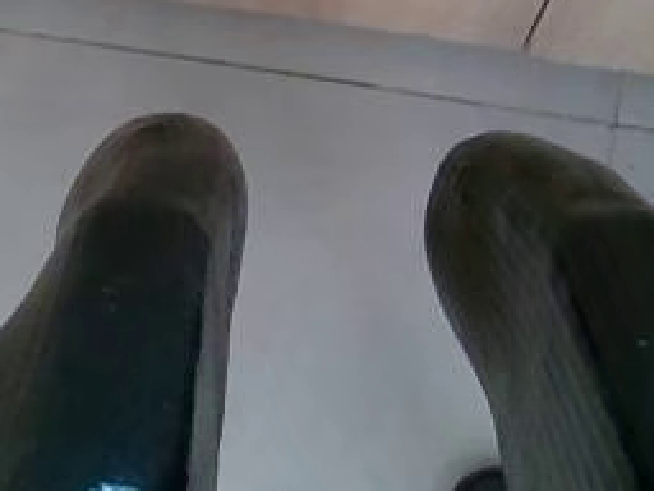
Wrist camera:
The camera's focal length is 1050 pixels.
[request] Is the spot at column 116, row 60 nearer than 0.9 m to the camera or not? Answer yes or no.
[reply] yes
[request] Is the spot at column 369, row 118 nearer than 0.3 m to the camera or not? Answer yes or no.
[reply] no
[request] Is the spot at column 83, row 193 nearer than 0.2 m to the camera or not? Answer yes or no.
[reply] yes
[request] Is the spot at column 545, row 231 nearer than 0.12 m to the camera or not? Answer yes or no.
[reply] yes
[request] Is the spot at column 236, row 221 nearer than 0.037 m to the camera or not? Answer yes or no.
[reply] no
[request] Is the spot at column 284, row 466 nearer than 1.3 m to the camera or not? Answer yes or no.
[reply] yes
